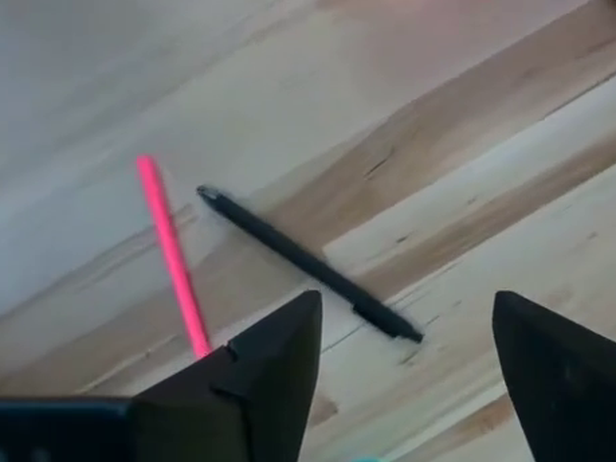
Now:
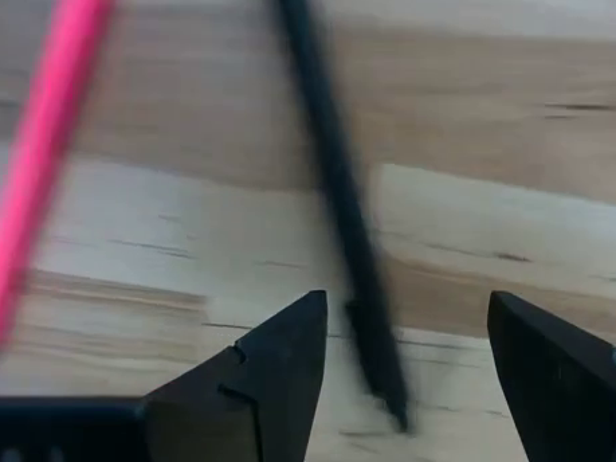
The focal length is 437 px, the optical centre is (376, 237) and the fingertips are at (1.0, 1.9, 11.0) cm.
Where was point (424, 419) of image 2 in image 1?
[428, 329]
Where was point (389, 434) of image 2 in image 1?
[420, 348]
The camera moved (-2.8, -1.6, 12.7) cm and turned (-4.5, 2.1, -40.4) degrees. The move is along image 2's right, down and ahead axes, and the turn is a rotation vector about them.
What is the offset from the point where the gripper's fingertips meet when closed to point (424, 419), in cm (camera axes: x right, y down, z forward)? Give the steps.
In image 1: (428, 329)
Lens distortion: small
Without the rotation = (428, 329) rotated by (4.5, -2.1, 40.4) degrees = (353, 302)
Disparity in y = 302 - 419 = -117 px
Pixels from centre = 302 - 237 = 65 px
Depth = (focal length * move down - pixels from centre * move ahead) / disparity = (437 * (-1.6) - 65 * 12.7) / (-117) = (-699.2 - 825.5) / (-117) = -1524.7 / (-117) = 13.0 cm
Right of the camera = (x - centre x) * depth / focal length = (424 - 376) * 13.0 / 437 = 1.4 cm
Down from the camera = (y - centre y) * depth / focal length = (419 - 237) * 13.0 / 437 = 5.4 cm
From the fingertips = (right, down, depth) - fingertips = (1.4, 5.4, 13.0) - (1.0, 1.9, 11.0) = (0.4, 3.5, 2.0) cm
Between the fingers? no
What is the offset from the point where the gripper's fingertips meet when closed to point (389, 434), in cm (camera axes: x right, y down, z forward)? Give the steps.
In image 1: (420, 348)
Lens distortion: small
Without the rotation = (420, 348) rotated by (4.5, -2.1, 40.4) degrees = (335, 311)
Disparity in y = 311 - 434 = -123 px
Pixels from centre = 311 - 237 = 74 px
Depth = (focal length * move down - pixels from centre * move ahead) / disparity = (437 * (-1.6) - 74 * 12.7) / (-123) = (-699.2 - 939.8) / (-123) = -1639 / (-123) = 13.3 cm
Right of the camera = (x - centre x) * depth / focal length = (389 - 376) * 13.3 / 437 = 0.4 cm
Down from the camera = (y - centre y) * depth / focal length = (434 - 237) * 13.3 / 437 = 6.0 cm
From the fingertips = (right, down, depth) - fingertips = (0.4, 6.0, 13.3) - (1.0, 1.9, 11.0) = (-0.6, 4.1, 2.3) cm
Between the fingers? no
